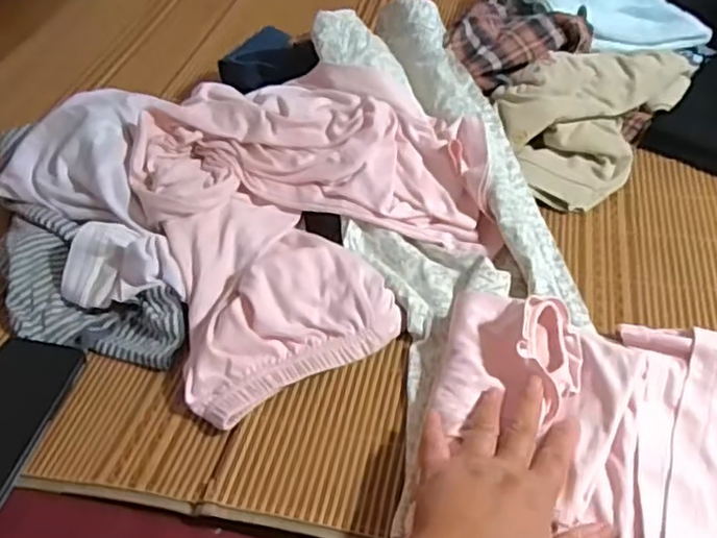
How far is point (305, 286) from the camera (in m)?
0.63
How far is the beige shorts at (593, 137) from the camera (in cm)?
78.6
